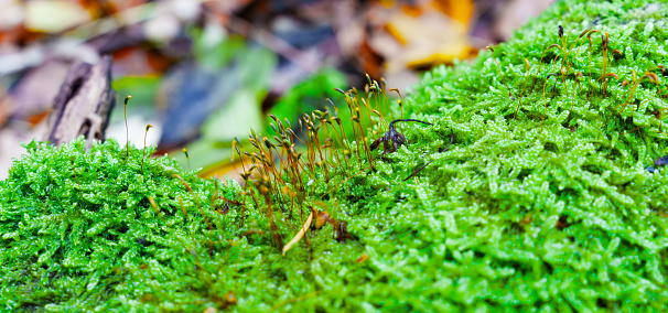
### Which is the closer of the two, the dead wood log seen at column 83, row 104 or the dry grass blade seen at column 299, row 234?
The dry grass blade

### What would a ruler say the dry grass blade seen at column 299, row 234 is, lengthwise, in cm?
About 1.5 centimetres

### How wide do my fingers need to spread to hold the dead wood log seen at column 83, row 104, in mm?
About 25 millimetres

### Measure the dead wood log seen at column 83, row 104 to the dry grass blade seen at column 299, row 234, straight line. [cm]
About 13.0 centimetres

